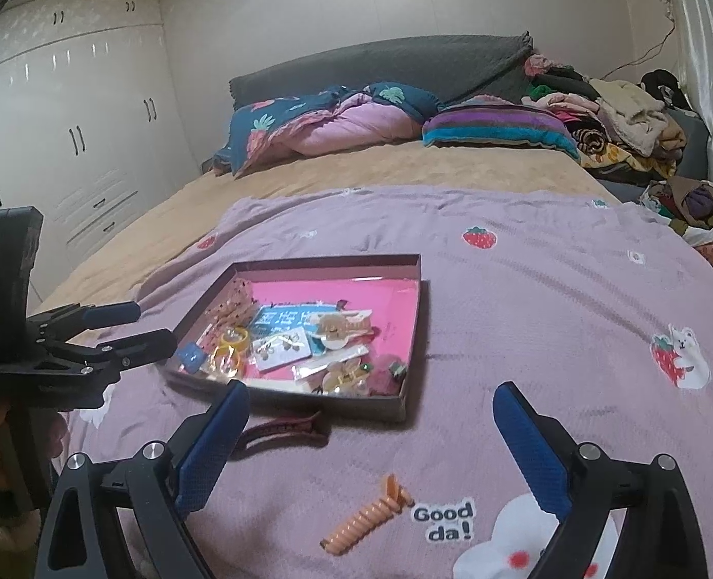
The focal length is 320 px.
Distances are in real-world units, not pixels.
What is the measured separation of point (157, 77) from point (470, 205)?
3.015 m

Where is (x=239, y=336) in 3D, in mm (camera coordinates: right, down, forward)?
(-144, 57, 365)

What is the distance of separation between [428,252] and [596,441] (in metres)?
0.358

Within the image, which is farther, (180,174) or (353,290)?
(180,174)

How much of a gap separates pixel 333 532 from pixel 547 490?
0.642 feet

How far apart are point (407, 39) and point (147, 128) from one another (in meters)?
2.187

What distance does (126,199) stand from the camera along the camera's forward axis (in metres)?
1.949

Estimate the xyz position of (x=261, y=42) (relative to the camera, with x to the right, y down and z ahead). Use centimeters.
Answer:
(-77.3, -195.8, 183.9)

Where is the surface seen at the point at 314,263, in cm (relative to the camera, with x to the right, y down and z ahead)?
(-6.2, -3.9, 46.1)

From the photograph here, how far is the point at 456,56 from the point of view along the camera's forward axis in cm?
152.6

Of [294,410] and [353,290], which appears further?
[353,290]

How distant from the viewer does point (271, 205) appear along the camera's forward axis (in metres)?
0.774

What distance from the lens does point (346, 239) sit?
21.75 inches

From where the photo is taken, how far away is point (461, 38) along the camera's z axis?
150.1 cm

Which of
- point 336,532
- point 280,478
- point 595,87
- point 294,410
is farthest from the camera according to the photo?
point 595,87

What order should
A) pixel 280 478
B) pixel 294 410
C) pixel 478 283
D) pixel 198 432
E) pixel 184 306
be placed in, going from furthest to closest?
1. pixel 184 306
2. pixel 478 283
3. pixel 294 410
4. pixel 280 478
5. pixel 198 432

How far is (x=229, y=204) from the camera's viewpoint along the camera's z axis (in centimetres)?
99.1

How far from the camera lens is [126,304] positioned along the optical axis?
0.738ft

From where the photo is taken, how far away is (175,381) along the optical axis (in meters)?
0.324

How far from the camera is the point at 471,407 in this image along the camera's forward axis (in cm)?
25.3

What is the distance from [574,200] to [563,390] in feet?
1.729

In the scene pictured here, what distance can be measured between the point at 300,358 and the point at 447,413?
170 millimetres
